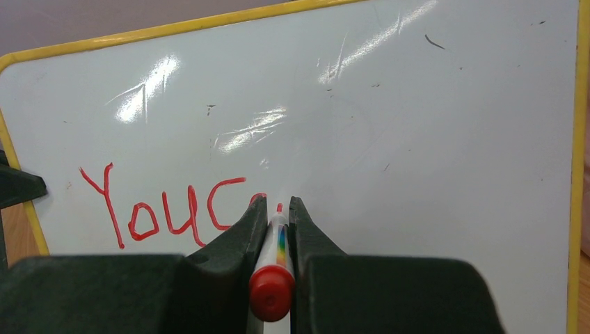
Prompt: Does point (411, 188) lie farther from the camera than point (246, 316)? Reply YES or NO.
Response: YES

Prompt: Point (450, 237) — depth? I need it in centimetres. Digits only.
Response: 18.0

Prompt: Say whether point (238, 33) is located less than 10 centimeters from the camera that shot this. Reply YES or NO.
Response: NO

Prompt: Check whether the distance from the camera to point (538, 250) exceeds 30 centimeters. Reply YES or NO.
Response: NO

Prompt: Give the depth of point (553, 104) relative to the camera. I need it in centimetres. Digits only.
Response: 16.3

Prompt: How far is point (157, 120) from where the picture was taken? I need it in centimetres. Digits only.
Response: 17.9

